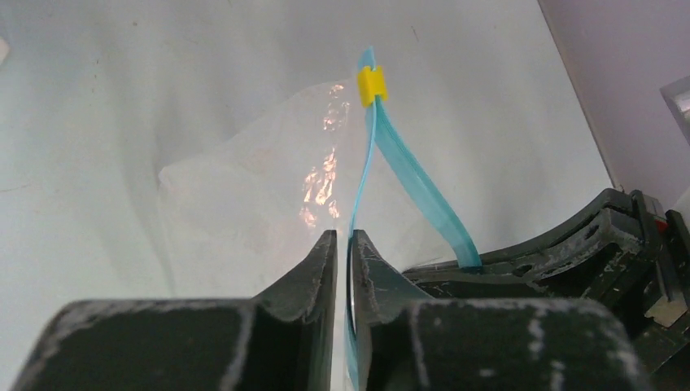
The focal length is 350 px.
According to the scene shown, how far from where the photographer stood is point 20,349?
29.8 cm

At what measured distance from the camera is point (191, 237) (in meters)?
0.352

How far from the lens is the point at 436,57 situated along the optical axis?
480 mm

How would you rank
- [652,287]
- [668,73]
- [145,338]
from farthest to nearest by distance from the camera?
1. [668,73]
2. [652,287]
3. [145,338]

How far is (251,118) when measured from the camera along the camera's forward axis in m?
0.391

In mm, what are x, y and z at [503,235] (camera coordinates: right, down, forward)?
(207, 52, 464)

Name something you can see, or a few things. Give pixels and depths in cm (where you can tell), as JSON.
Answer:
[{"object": "clear zip-top bag", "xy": [244, 195]}, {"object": "yellow slider", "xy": [370, 84]}, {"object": "zipper", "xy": [362, 183], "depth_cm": 40.9}]

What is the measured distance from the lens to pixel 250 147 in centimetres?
38.5

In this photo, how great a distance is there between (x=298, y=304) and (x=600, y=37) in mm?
688

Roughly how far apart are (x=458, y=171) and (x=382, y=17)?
8.98 inches

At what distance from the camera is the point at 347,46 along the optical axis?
0.442 metres

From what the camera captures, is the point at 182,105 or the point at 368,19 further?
the point at 368,19

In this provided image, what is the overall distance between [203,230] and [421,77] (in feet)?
1.087

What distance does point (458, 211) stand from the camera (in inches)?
17.70

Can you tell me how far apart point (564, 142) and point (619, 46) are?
0.177 metres

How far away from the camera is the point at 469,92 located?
486 millimetres

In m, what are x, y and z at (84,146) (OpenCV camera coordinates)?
(-0.257, -0.048, 0.338)

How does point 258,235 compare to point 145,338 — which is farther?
point 258,235
